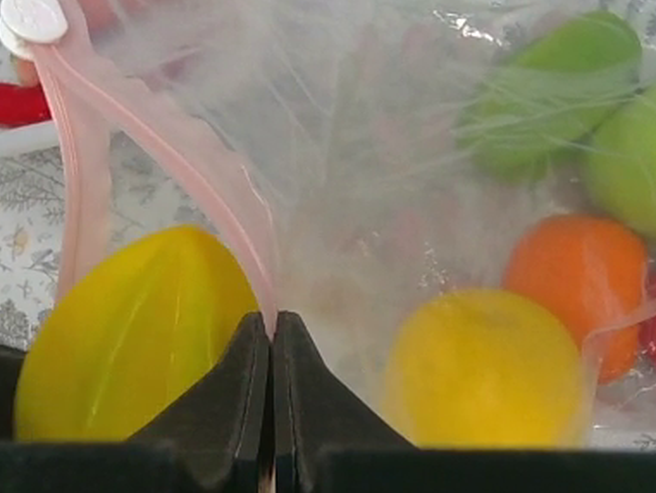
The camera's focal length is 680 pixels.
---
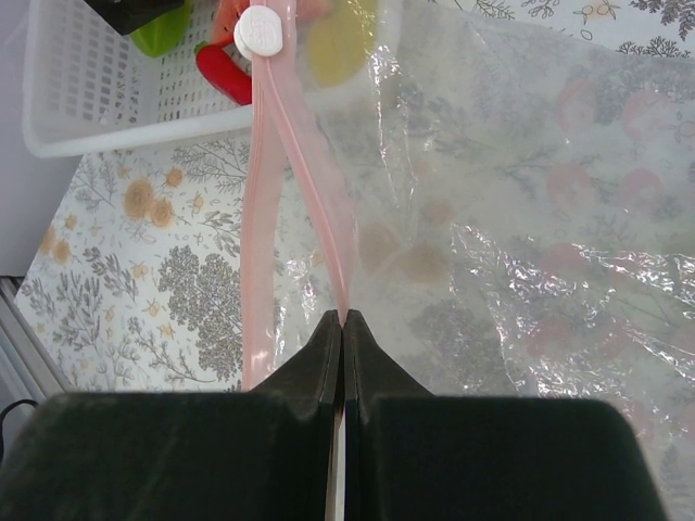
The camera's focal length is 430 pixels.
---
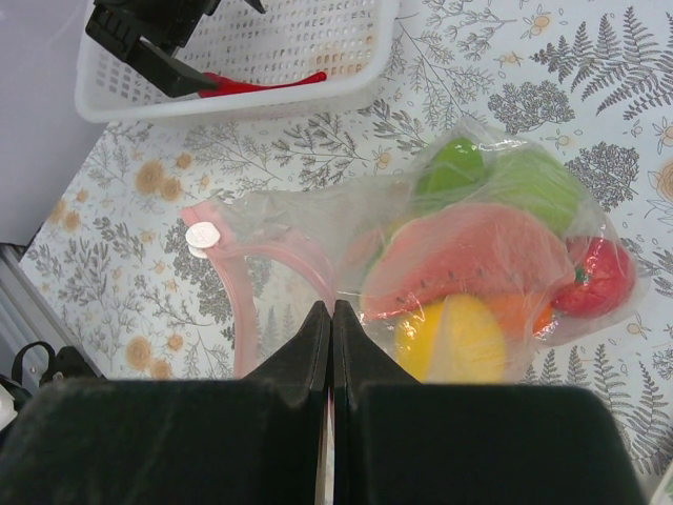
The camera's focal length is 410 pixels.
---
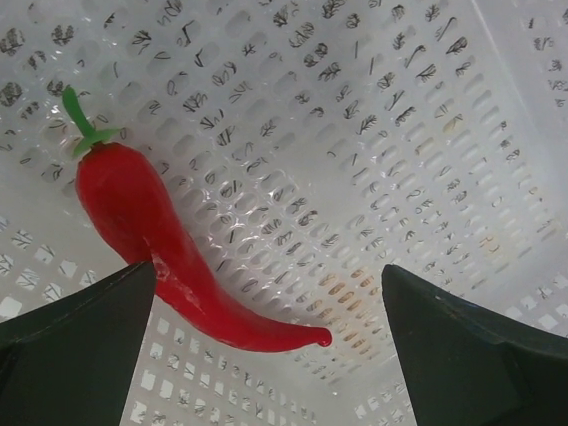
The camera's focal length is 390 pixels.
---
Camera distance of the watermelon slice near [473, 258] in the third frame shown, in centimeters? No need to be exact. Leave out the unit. 28
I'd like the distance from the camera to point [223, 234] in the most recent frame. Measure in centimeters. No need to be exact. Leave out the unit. 19
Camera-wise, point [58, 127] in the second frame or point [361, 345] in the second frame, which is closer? point [361, 345] in the second frame
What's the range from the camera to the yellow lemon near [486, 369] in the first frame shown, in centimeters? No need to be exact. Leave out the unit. 27
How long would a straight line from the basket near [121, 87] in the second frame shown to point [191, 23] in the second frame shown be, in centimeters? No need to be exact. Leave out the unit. 10
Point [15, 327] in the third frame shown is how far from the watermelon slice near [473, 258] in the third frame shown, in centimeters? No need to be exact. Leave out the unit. 63
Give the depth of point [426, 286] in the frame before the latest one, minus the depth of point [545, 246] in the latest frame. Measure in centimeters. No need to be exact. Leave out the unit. 4
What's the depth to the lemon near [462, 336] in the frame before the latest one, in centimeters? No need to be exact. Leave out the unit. 27
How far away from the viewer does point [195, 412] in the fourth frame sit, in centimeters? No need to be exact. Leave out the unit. 18
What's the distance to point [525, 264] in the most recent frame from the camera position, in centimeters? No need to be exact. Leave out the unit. 24
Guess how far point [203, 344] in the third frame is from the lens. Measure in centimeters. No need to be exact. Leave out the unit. 46
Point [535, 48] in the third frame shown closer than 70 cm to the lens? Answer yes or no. yes
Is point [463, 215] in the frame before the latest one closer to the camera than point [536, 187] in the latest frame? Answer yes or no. no
